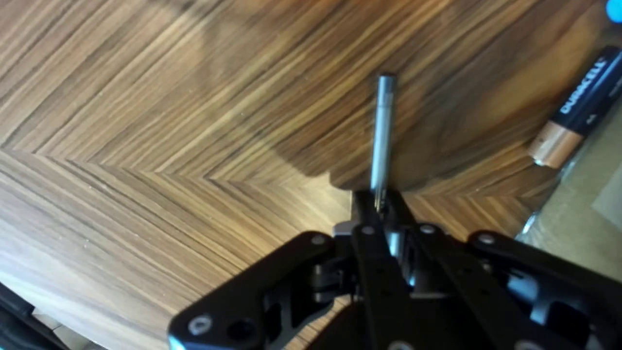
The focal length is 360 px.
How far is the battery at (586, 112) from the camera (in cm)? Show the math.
True size ≈ 1.4 cm
Edge pixels: (568, 97), (597, 121)
Apparent size = sqrt((597 - 568)^2 + (121 - 97)^2) = 38 px
Depth = focal length * true size / apparent size = 360 * 1.4 / 38 = 13.3 cm
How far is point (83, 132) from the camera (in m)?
0.155
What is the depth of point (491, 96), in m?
0.146
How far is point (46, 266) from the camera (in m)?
0.188
